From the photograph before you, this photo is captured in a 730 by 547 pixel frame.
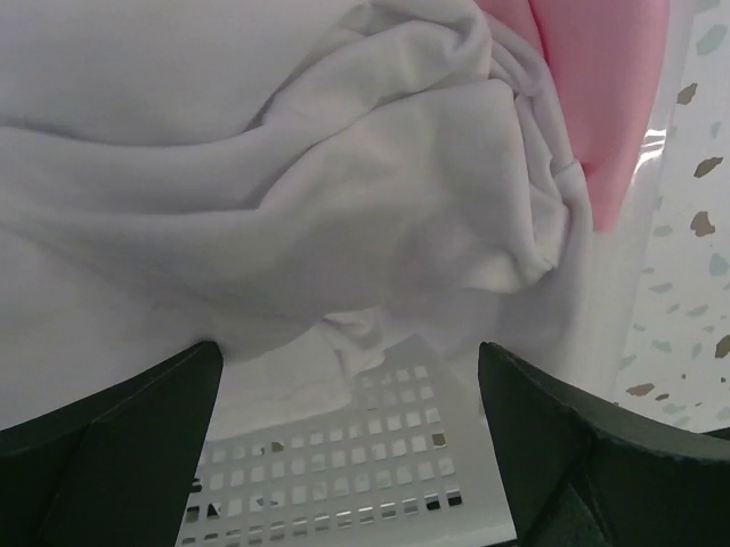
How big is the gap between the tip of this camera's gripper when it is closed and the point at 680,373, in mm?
284

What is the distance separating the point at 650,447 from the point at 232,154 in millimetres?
107

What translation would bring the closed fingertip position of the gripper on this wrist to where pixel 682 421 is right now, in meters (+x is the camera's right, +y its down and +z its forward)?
(0.248, 0.087, 0.191)

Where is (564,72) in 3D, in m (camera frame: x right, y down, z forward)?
(0.049, -0.052, 0.113)

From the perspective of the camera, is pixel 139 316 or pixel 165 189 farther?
pixel 139 316

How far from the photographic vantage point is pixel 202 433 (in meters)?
0.130

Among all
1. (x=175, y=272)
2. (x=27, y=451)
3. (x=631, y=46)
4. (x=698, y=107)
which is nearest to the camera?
(x=27, y=451)

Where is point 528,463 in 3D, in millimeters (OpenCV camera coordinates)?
(36, 43, 102)

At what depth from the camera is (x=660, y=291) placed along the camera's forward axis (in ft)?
0.896

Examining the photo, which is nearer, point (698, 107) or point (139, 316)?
point (139, 316)

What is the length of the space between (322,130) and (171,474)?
0.313ft

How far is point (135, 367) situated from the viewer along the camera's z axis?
5.63 inches

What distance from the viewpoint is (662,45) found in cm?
10.3

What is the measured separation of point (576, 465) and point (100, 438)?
87mm

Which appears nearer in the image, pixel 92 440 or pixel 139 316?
pixel 92 440

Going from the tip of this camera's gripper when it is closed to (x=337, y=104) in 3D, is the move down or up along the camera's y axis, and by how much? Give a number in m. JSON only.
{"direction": "up", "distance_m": 0.069}

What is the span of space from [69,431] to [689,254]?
307mm

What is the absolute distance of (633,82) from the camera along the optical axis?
0.106 metres

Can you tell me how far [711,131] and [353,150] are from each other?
0.211 metres

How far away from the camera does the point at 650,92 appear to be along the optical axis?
0.356ft

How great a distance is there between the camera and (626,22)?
10.0cm

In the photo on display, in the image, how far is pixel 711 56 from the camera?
206 mm

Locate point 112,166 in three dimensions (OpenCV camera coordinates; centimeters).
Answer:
(-6.5, -2.8, 11.0)

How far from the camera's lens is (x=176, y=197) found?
116 millimetres

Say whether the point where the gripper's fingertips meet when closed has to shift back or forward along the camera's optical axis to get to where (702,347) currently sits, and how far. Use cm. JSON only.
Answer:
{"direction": "forward", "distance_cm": 15.3}

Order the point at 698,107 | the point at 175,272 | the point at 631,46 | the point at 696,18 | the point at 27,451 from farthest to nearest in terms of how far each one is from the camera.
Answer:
the point at 698,107, the point at 696,18, the point at 175,272, the point at 631,46, the point at 27,451

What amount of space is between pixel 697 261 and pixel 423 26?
24.6 cm
